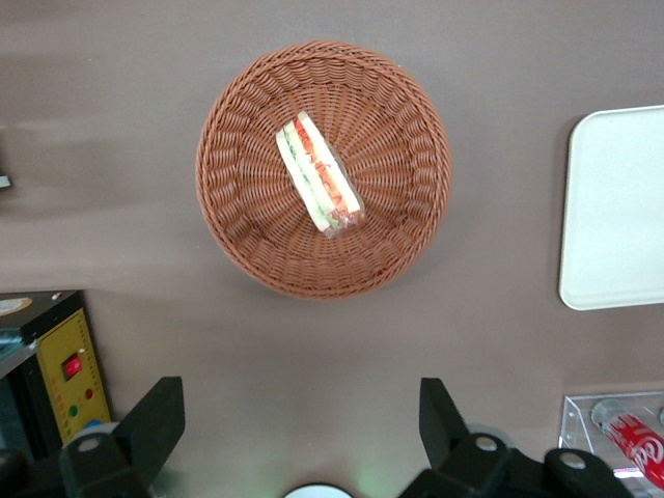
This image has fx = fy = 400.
From where the camera is, is point 285,312 the more distant one compared to point 324,215? Answer yes or no.
yes

does point 336,196 sit further than 10 in away from the lens
Answer yes or no.
yes

Is point 423,355 more than 43 in from where the picture was taken? Answer yes or no.
no

